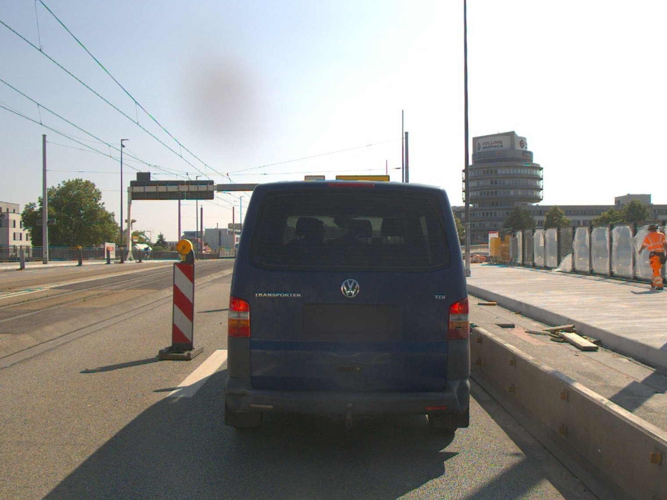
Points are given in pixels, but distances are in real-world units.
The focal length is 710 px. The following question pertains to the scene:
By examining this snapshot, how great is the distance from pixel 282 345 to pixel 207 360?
444cm

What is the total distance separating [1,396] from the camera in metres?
7.13

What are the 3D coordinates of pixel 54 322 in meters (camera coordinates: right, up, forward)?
(-4.54, -1.12, 11.70)

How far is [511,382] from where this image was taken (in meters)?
6.96

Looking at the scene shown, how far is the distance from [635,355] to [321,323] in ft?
22.8

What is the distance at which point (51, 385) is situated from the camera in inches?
300

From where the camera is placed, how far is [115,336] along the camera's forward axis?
11.2m

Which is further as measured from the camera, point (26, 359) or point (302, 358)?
point (26, 359)

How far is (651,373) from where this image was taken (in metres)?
8.88

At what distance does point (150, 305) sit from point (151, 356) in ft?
24.0

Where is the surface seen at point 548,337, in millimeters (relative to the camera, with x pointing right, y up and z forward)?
(3779, -1468, 12417)

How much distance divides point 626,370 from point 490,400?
3.16m

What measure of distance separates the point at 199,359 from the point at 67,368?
1.58 metres

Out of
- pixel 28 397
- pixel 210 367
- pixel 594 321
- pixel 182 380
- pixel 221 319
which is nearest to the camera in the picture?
pixel 28 397

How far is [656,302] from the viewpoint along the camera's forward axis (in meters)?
15.2

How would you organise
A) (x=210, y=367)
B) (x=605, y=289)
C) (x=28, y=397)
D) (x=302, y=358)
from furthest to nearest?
(x=605, y=289), (x=210, y=367), (x=28, y=397), (x=302, y=358)

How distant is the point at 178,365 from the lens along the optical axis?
8.80 meters

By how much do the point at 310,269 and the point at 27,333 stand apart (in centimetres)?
688

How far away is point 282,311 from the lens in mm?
5011

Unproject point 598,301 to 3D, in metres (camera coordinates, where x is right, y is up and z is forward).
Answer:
(5.92, -1.11, 15.79)

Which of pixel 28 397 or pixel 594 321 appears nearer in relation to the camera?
pixel 28 397

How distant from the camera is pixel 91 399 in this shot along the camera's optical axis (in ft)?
23.0

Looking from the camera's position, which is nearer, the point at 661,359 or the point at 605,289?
the point at 661,359
